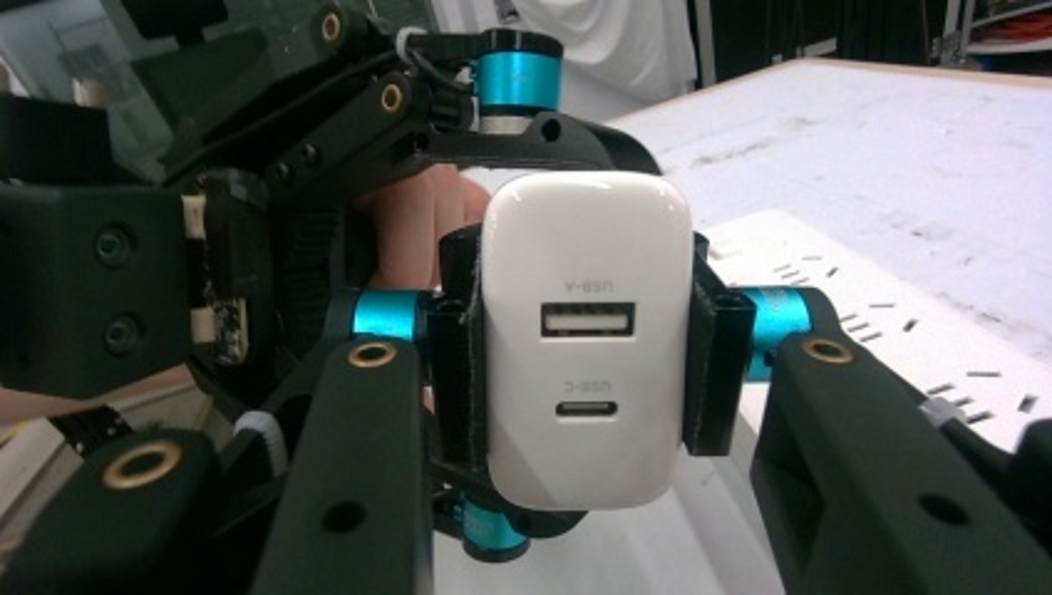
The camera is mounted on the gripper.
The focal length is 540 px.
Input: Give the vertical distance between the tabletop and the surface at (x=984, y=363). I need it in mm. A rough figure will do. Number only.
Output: 29
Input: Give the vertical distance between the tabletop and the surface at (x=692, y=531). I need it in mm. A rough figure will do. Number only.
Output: 0
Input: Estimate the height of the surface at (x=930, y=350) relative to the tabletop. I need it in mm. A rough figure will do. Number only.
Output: 30
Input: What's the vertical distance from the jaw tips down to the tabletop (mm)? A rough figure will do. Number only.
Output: 99
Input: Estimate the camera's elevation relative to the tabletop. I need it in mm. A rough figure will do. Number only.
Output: 163
